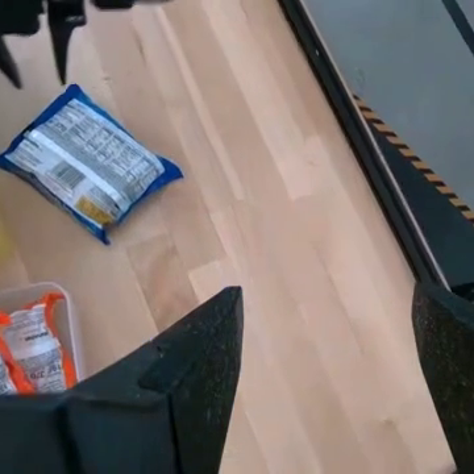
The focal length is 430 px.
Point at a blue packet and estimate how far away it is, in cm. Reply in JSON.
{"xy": [74, 153], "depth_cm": 41.7}
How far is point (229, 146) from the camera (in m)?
0.50
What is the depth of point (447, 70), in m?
1.75
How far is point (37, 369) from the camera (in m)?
0.36
